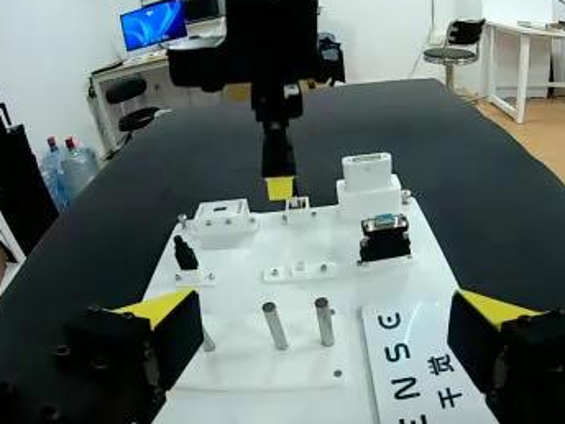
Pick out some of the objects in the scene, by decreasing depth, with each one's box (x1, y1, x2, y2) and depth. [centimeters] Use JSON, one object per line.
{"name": "black stool", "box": [422, 20, 485, 90], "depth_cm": 218.5}
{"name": "black stool", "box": [105, 76, 159, 146], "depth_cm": 198.5}
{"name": "metal peg", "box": [314, 297, 335, 347], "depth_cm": 18.6}

